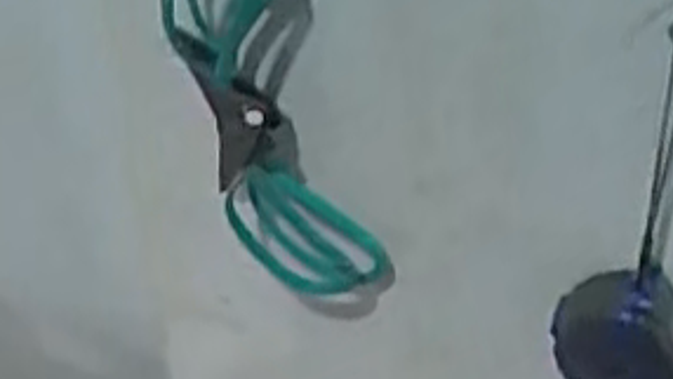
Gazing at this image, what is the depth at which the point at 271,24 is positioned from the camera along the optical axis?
62.7 centimetres

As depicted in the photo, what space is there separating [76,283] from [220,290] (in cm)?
34.7

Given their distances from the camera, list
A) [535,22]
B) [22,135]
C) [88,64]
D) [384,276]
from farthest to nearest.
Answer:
[22,135]
[88,64]
[384,276]
[535,22]

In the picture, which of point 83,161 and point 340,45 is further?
point 83,161

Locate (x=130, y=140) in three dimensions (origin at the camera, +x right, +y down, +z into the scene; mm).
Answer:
(-146, -35, 945)

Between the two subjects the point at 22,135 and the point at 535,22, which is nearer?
the point at 535,22

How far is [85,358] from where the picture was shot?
1.158 m

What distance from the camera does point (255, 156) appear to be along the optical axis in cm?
66.0

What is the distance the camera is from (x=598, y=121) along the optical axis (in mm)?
596

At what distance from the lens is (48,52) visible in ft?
2.765

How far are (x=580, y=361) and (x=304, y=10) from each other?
0.687 ft

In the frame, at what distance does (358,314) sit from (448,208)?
0.104 metres

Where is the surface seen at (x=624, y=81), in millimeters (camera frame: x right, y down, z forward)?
(122, -46, 576)

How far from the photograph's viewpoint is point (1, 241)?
1.087 meters

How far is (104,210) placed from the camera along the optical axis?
102.0cm

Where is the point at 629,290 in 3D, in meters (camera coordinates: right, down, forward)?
(0.134, 0.046, 0.627)

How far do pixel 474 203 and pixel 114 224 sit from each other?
43.5cm

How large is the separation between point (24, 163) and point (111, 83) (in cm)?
15.2

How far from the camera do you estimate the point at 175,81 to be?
0.873m

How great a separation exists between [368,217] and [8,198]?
0.439 metres

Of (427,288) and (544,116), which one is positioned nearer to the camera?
(544,116)

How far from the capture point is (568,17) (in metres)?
0.562

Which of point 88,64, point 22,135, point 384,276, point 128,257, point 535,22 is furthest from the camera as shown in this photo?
point 128,257
